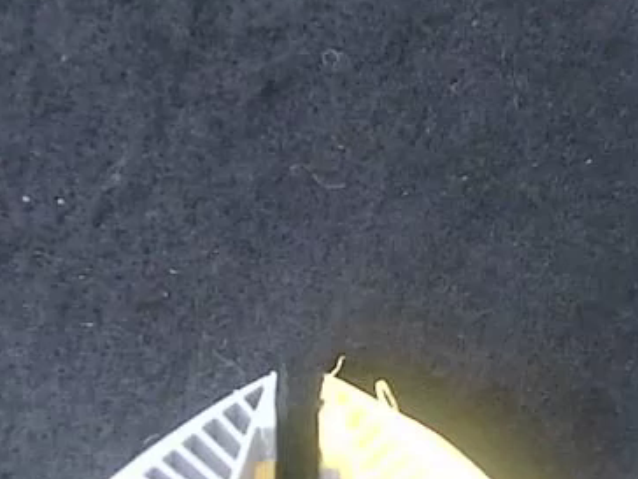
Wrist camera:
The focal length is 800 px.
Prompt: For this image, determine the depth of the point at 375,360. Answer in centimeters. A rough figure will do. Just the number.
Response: 14

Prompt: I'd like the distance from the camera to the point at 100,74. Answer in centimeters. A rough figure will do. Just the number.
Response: 16

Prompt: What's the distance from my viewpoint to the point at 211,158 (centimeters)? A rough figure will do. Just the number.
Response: 16

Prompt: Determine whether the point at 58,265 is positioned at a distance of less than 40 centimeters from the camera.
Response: yes

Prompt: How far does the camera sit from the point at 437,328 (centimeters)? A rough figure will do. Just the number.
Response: 14

